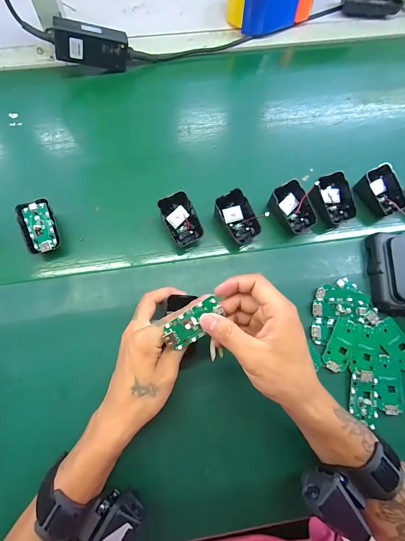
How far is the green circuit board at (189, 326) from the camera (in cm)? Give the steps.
Edges: (164, 343), (221, 306)
Actual size ~ 6.6 cm
Size in the image = sqrt((221 - 164)**2 + (343 - 306)**2) = 68 px
Focal length ~ 280 px
Depth = focal length * actual size / size in the image = 280 * 6.6 / 68 = 27.2 cm
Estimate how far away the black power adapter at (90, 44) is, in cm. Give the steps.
Edges: (53, 37), (129, 53)
Actual size ~ 12.9 cm
Size in the image = sqrt((129 - 53)**2 + (53 - 37)**2) = 78 px
Depth = focal length * actual size / size in the image = 280 * 12.9 / 78 = 46.3 cm
